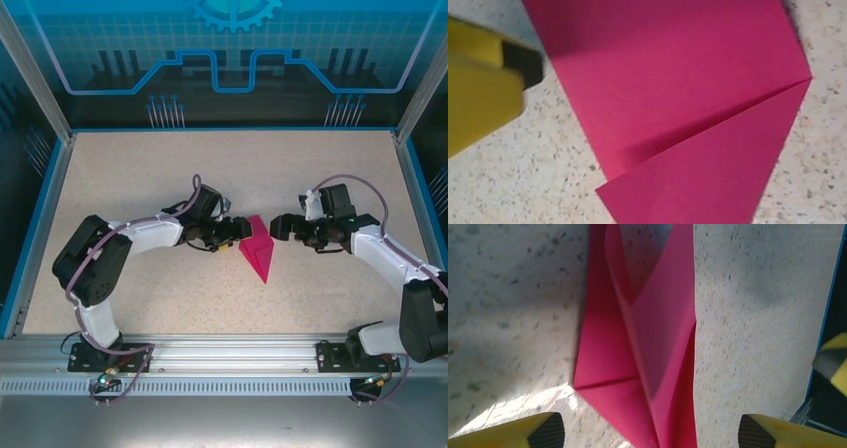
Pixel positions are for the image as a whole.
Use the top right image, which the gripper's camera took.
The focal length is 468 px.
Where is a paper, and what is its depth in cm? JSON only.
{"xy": [670, 83], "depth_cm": 18.9}
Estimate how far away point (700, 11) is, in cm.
18.3
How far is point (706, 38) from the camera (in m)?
0.184
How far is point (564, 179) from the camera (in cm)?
26.3
